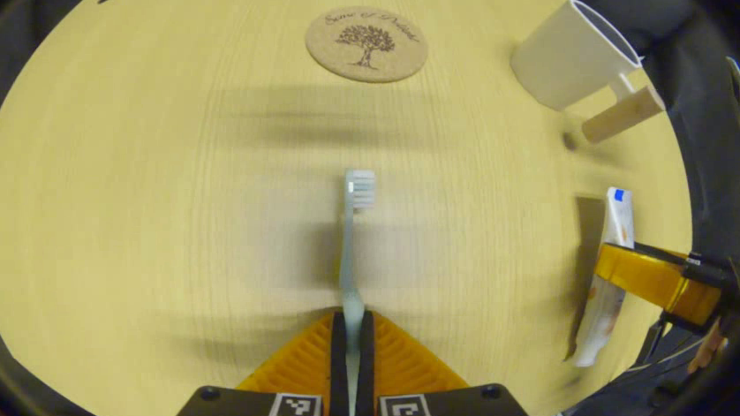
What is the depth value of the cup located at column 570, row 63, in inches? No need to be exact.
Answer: 6 inches.
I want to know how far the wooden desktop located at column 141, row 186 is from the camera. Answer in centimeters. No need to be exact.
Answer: 14 centimeters.
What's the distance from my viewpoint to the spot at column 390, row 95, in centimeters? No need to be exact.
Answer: 17 centimeters.
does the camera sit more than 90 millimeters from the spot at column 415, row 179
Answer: Yes.
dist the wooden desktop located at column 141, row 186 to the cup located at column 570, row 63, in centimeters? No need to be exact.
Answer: 31 centimeters.
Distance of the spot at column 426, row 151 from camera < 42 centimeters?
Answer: Yes.
